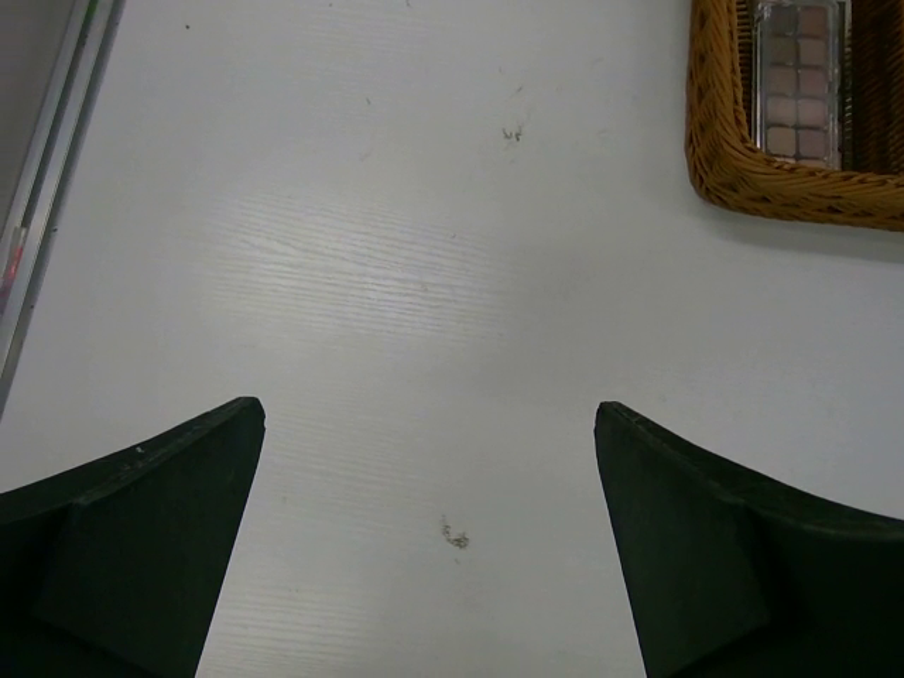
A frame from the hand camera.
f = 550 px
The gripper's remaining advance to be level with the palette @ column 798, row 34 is 316 mm.
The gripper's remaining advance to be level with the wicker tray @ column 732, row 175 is 225 mm.
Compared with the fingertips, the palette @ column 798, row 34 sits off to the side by 241 mm to the right.
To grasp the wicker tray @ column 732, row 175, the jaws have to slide right.
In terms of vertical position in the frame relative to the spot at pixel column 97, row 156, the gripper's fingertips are further down.
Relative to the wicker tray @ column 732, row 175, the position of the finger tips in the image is lower.
